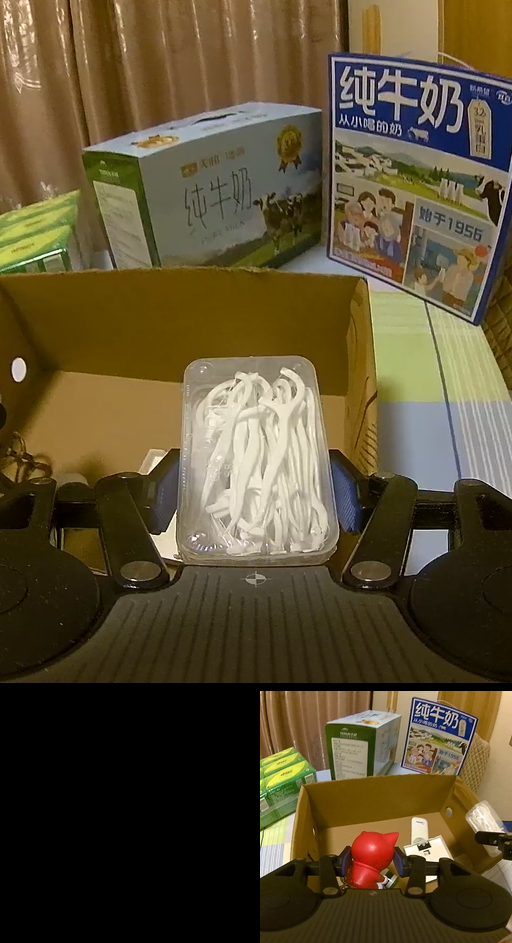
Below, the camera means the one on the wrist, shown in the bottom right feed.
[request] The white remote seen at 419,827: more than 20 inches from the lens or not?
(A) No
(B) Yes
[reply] A
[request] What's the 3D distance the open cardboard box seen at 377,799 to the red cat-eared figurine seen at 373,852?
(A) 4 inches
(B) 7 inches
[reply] B
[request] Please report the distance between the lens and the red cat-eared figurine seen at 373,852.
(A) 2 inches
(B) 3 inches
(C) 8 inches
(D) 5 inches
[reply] D
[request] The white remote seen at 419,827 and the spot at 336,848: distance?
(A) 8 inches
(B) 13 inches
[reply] A
